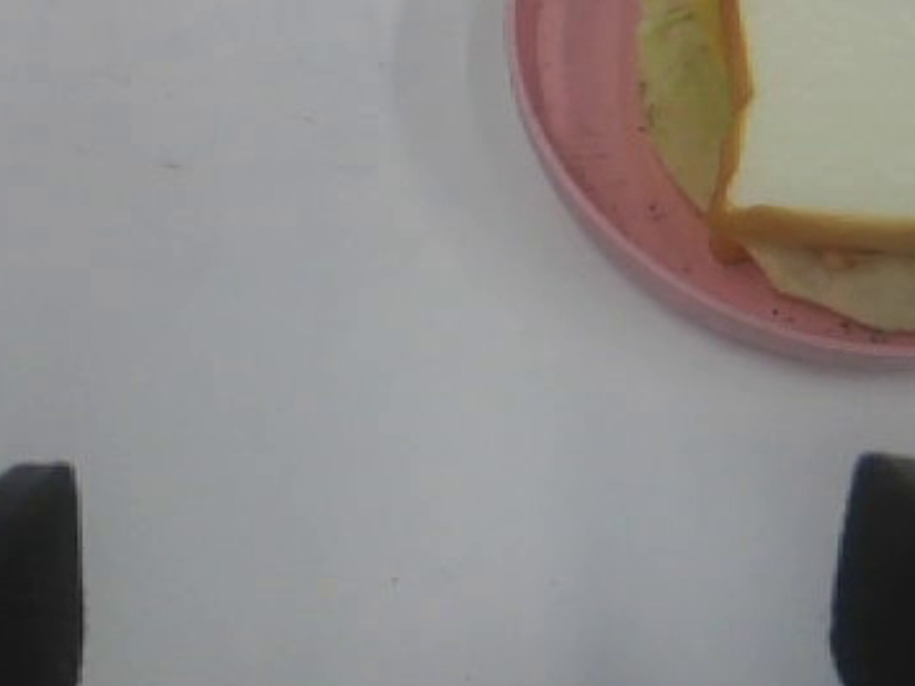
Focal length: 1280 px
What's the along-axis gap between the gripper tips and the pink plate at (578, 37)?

0.303 m

